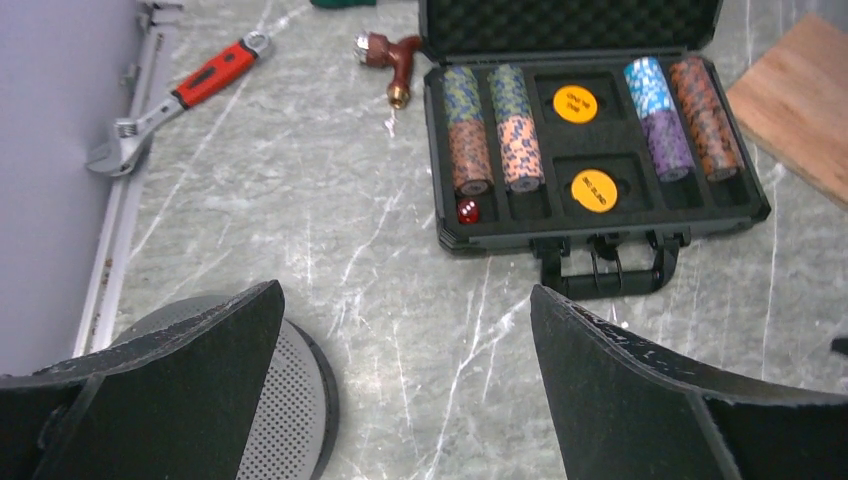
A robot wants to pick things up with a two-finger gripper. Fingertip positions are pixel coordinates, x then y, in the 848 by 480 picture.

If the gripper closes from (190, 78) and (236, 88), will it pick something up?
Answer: Yes

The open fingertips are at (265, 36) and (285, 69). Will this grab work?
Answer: No

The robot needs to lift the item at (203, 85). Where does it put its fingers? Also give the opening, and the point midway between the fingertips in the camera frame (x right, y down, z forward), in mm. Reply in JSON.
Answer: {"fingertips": [[188, 70], [215, 109]], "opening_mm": 71, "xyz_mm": [-267, -185, 518]}

